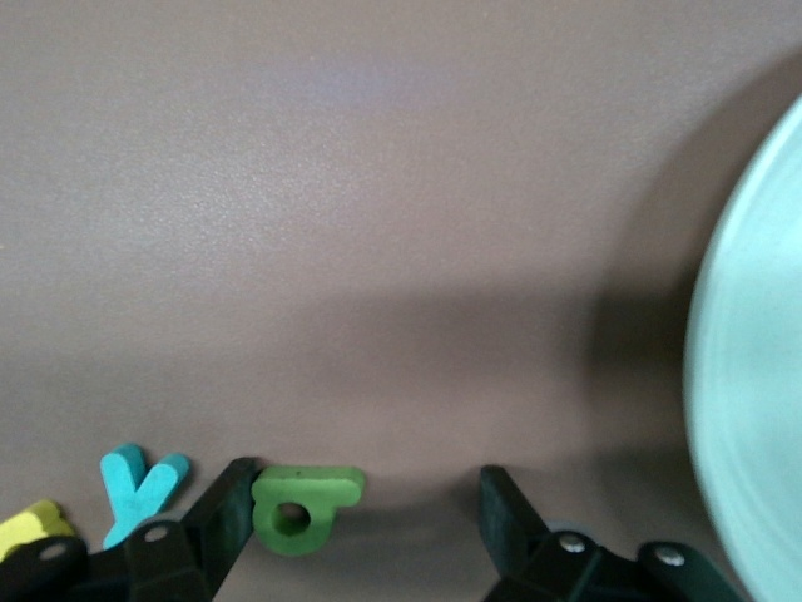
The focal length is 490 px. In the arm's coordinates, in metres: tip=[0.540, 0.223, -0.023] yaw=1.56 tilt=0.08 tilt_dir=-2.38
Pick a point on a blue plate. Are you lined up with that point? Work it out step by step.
Blue plate: pixel (744, 326)
Going straight down, the gripper lands at: (372, 479)
Offset right in the picture ≈ 0.105 m
Offset up in the picture ≈ 0.053 m
Picture right, in the arm's axes = (cos(yaw), sin(yaw)) = (cos(1.56), sin(1.56)) = (0.011, 1.000)
Picture up, in the arm's axes = (-sin(yaw), cos(yaw)) = (-1.000, 0.011)
Move = offset right × picture right + offset up × picture up = 0.105 × (0.011, 1.000) + 0.053 × (-1.000, 0.011) = (-0.052, 0.106) m
New position = tip + move = (0.540, 0.223) + (-0.052, 0.106) = (0.488, 0.329) m
Length of the move = √((-0.052)² + 0.106²) = 0.118 m
Lined up (within 0.02 m)? 0.118 ≥ 0.02, so no
